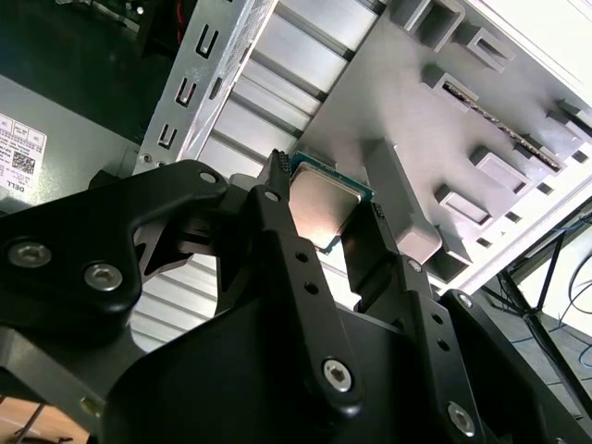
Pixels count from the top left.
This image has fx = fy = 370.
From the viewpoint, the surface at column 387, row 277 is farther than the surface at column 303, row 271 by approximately 1.5 inches.
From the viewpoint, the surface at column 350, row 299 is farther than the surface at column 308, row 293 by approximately 14.7 inches.
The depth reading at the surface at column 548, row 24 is 11.0 inches.
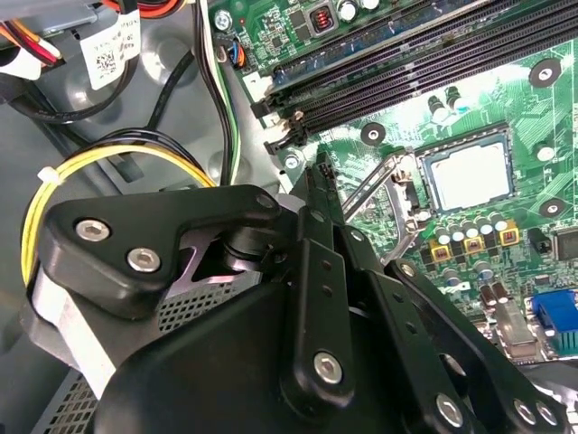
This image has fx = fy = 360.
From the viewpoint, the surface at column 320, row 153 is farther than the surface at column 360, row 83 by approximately 1.0 inches.
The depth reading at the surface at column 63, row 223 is 2.8 inches.
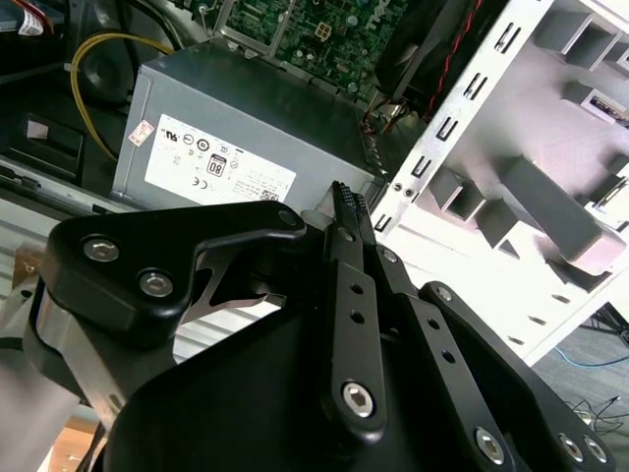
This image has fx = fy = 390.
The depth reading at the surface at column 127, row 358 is 2.8 inches.
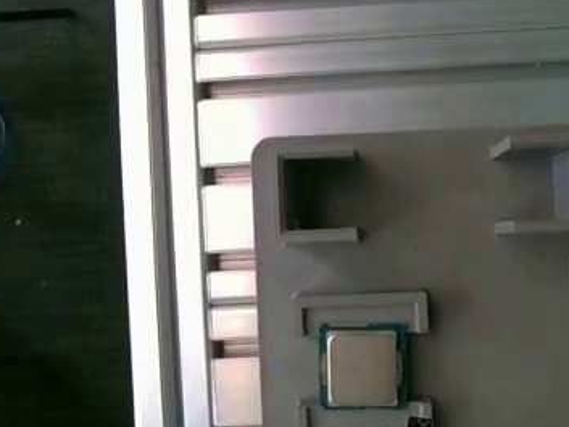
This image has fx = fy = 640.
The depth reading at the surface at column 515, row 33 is 11.2 inches.
